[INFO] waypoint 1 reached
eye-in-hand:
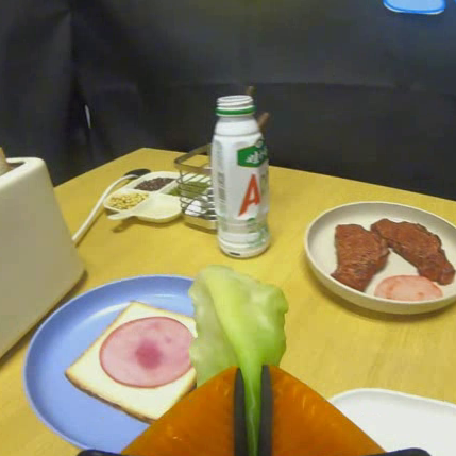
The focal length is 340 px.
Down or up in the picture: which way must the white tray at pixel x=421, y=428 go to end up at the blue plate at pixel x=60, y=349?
up
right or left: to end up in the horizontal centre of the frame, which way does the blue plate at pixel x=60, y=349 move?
right
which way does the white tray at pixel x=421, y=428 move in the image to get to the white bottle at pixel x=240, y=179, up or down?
up
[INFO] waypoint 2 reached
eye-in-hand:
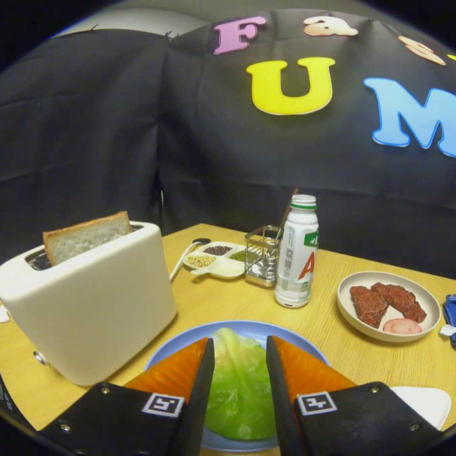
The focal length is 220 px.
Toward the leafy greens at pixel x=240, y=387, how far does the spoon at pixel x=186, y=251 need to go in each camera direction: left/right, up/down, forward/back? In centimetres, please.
right: 13.1 / down: 14.6 / back: 36.2
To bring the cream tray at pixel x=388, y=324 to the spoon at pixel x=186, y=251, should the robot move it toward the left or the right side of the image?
left
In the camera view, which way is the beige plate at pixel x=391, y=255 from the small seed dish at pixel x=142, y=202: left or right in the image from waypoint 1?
right
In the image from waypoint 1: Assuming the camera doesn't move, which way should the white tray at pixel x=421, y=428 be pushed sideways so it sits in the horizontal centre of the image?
left
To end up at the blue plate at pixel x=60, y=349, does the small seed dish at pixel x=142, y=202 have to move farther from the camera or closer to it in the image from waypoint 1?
closer
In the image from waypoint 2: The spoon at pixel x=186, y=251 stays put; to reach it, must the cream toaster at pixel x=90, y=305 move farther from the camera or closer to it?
farther
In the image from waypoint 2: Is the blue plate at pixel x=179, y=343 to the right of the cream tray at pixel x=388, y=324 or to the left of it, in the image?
left
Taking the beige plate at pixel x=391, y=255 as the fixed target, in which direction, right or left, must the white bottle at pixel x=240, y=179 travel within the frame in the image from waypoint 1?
right
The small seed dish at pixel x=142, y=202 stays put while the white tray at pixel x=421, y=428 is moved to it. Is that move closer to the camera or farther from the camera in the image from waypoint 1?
farther
